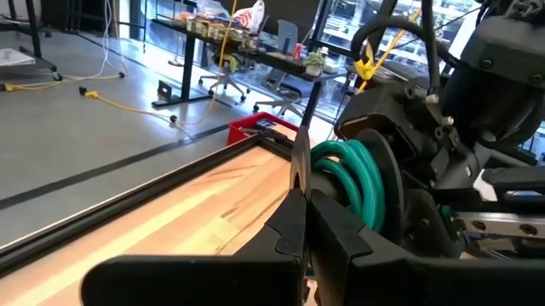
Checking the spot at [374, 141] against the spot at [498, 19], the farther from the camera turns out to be the spot at [498, 19].
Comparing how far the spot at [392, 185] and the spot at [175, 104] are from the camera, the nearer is the spot at [392, 185].
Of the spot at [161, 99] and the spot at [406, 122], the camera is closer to the spot at [406, 122].
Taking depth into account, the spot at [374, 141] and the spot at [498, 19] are 0.136 metres apart.
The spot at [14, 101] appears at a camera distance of 2.193 metres.
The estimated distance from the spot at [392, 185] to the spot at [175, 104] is 3.137 metres.
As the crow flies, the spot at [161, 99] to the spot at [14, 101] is 1.191 metres.
